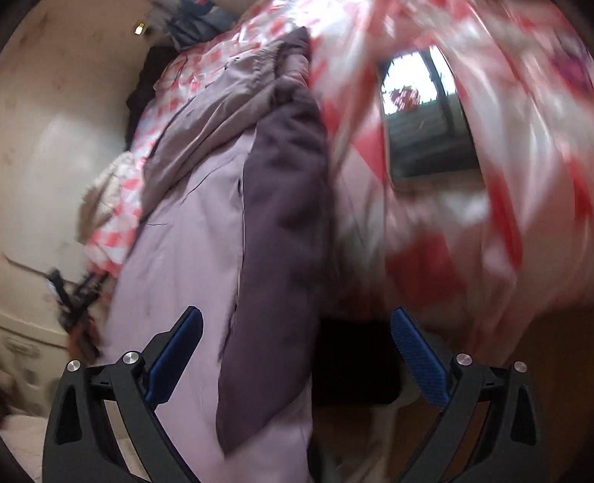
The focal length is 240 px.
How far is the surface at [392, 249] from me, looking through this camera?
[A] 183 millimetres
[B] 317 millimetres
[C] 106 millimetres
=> [A] 183 millimetres
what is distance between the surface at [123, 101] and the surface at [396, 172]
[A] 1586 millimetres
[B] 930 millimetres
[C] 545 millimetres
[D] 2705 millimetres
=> [A] 1586 millimetres
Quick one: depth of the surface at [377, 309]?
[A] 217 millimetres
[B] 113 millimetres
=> [A] 217 millimetres
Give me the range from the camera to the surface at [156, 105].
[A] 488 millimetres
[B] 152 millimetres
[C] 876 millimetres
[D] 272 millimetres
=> [C] 876 millimetres
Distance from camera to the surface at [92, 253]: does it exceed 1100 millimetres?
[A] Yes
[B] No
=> [B] No
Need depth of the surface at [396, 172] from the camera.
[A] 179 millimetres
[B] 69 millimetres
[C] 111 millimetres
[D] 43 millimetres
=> [A] 179 millimetres
